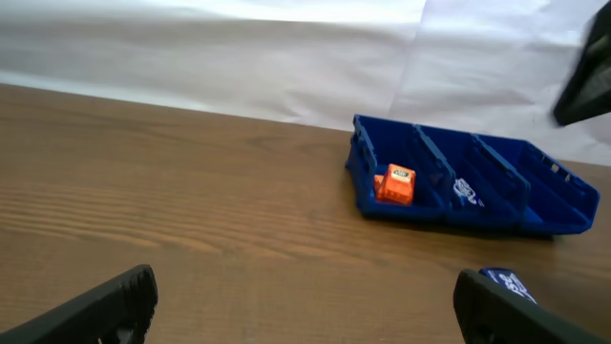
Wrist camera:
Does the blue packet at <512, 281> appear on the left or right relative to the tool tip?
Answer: Right
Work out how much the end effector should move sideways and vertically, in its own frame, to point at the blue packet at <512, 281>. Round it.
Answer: 20 centimetres to the right / 16 centimetres down
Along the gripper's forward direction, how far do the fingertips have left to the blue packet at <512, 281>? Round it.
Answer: Approx. 17 centimetres
